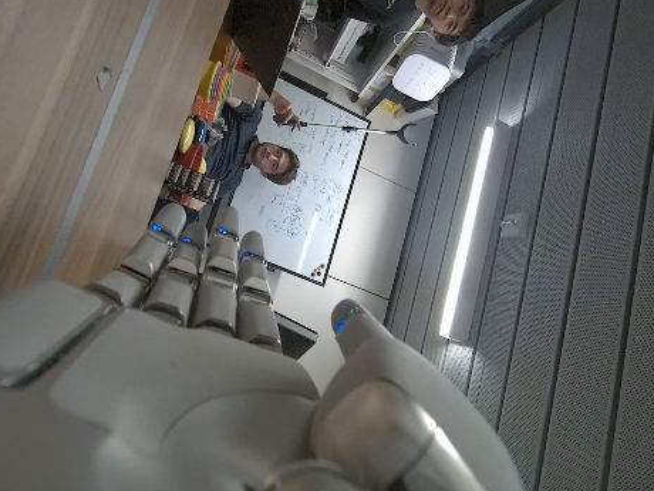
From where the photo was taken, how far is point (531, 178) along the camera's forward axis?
1.840 metres

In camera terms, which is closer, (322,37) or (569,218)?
(569,218)

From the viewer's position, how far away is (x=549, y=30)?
2.085 metres

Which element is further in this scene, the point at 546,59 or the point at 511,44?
the point at 511,44

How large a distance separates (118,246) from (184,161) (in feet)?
1.143

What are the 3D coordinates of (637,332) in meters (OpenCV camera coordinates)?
(1.018, 0.272, 1.239)

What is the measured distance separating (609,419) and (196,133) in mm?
1570

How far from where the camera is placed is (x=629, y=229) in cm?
137.6

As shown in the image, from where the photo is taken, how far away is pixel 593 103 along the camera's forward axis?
167.8 cm

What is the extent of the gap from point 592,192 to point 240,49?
1524 millimetres

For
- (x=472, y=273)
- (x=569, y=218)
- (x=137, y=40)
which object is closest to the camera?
(x=137, y=40)

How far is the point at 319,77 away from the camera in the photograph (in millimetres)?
2389

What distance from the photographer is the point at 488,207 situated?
1964 millimetres

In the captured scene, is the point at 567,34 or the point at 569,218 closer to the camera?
the point at 569,218

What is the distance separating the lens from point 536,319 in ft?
5.093

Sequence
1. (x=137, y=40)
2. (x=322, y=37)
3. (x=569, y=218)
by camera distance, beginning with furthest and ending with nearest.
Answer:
(x=322, y=37), (x=569, y=218), (x=137, y=40)

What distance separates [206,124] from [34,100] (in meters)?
0.710

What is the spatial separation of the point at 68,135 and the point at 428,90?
2.206 meters

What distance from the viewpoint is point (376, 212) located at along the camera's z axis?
2629 millimetres

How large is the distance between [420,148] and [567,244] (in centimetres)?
149.3

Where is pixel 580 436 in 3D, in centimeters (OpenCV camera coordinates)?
(87.5, 62.4, 126.0)

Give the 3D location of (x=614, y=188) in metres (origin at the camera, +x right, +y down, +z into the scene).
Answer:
(1.115, -0.205, 1.467)

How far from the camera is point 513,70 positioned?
224.8cm
